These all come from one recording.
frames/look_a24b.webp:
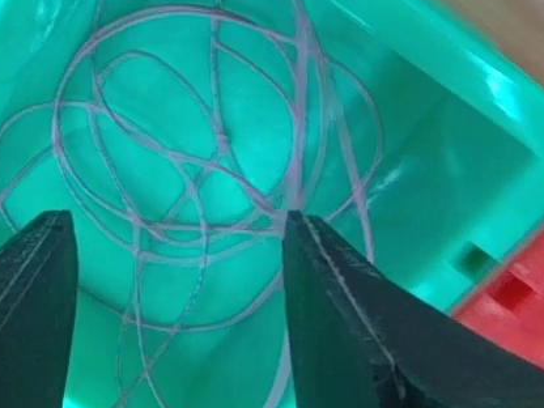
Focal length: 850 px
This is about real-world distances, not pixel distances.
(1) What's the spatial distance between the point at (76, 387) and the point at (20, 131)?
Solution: about 3.2 inches
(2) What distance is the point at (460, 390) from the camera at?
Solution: about 3.0 inches
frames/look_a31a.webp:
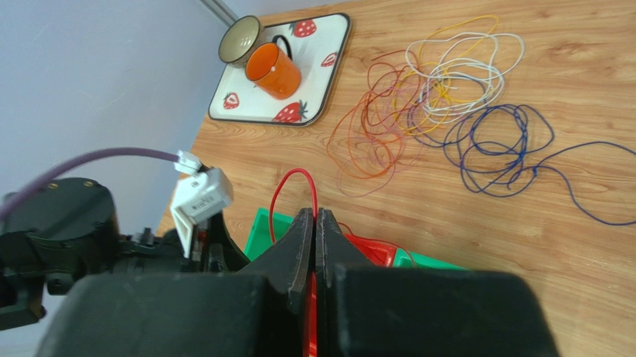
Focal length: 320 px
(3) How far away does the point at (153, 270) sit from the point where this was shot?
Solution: about 10.9 inches
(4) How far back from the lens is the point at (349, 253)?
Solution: about 3.5 inches
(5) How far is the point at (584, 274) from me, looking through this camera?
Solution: about 13.8 inches
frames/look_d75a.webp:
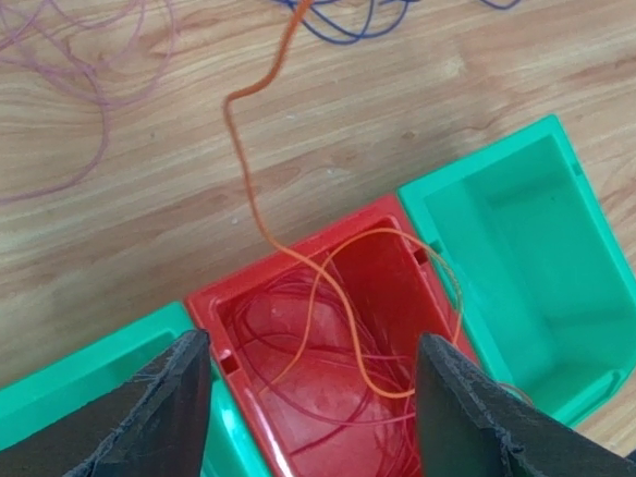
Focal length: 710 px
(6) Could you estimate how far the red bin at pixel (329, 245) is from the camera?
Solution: about 13.2 inches
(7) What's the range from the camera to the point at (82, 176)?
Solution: about 14.7 inches
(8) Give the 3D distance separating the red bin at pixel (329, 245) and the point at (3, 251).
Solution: about 6.4 inches
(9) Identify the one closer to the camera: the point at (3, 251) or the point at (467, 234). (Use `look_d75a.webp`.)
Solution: the point at (3, 251)
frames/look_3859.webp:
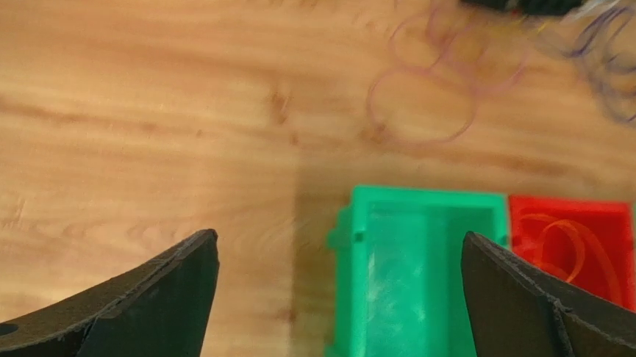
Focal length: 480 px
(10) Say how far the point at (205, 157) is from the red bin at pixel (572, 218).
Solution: about 11.8 inches
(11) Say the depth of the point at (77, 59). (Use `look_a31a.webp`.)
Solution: about 25.7 inches
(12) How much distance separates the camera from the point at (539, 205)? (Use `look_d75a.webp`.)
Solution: about 17.2 inches
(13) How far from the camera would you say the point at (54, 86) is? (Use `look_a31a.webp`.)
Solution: about 24.9 inches
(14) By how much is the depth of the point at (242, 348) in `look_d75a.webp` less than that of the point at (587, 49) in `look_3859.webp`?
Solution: 4.1 inches
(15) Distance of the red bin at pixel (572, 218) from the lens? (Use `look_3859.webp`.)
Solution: about 14.9 inches
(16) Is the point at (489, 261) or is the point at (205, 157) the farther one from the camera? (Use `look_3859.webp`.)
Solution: the point at (205, 157)
